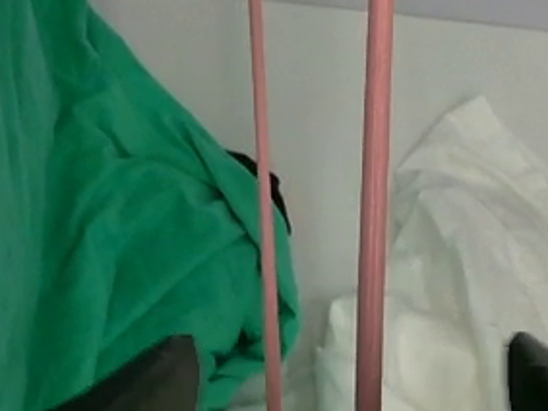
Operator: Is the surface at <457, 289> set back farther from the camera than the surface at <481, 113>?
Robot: no
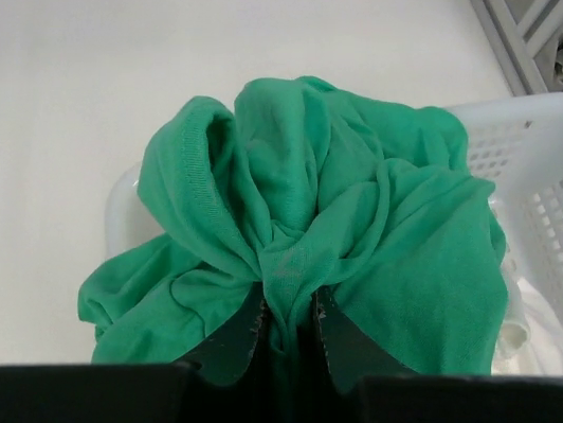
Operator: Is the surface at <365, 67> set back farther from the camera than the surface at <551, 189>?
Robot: yes
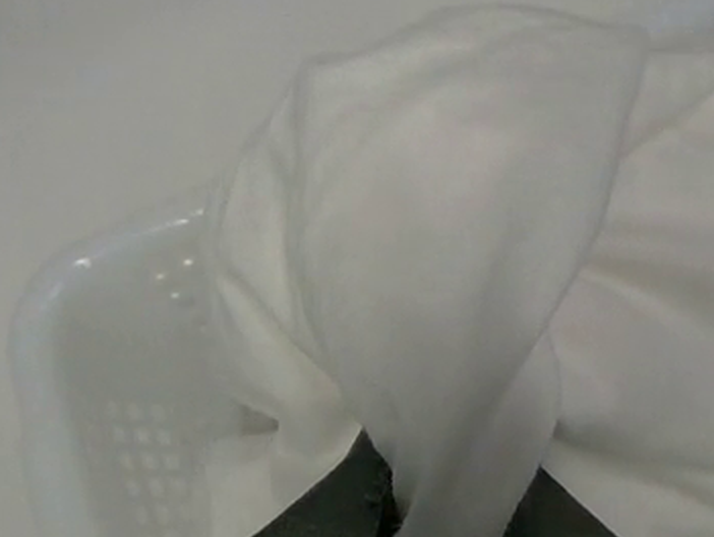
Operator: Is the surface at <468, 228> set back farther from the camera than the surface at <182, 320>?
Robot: no
